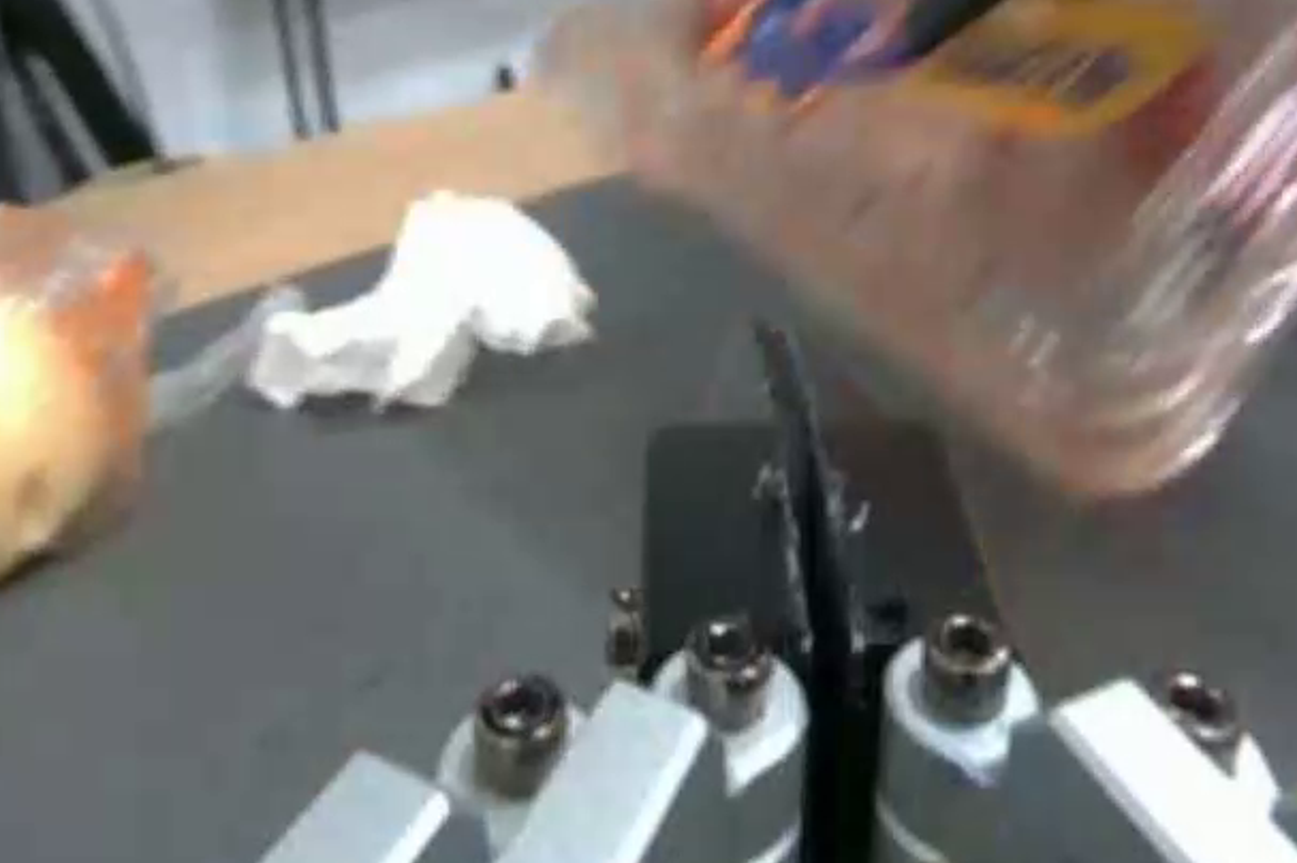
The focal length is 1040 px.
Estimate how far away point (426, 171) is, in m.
0.564
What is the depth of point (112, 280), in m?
0.278
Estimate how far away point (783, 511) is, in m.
0.113
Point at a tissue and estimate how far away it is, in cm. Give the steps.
Pixel: (419, 304)
Edge pixels: (247, 384), (561, 243)
Span in pixels = √((561 − 247)² + (384 − 243)²) = 344 px
Real span ≈ 10.8 cm
Depth = focal length × real span / span in pixels = 1040 × 10.8 / 344 = 32.7 cm
